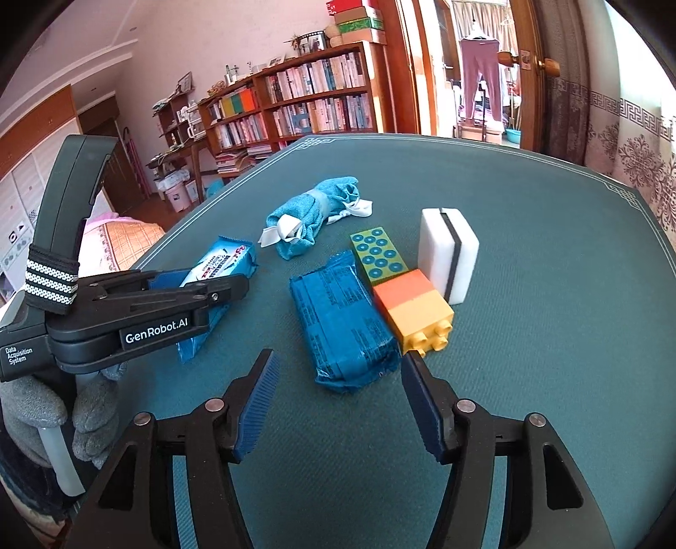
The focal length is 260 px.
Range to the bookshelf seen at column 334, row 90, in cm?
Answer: 115.0 centimetres
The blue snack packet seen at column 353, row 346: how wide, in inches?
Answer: 1.7 inches
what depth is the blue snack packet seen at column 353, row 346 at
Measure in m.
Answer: 0.138 metres
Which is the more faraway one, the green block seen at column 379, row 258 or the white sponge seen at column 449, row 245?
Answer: the green block
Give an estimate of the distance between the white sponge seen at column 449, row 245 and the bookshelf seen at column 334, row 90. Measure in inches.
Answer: 58.0 inches
